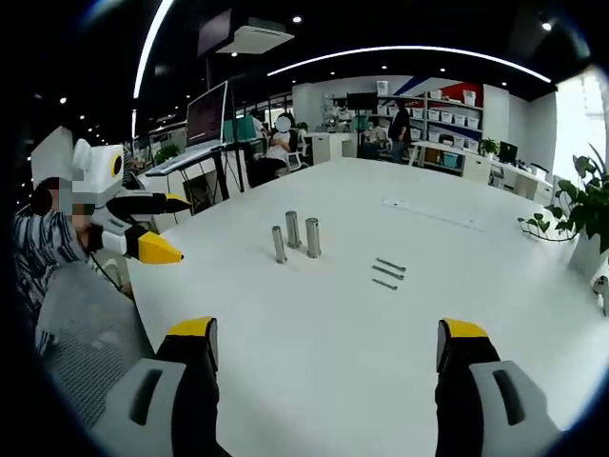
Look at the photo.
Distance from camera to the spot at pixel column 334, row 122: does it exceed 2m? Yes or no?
Yes

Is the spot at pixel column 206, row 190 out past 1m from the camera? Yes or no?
Yes

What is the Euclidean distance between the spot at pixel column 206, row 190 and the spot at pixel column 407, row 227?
Approximately 2.48m.

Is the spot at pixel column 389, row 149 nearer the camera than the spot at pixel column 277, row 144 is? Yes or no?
No

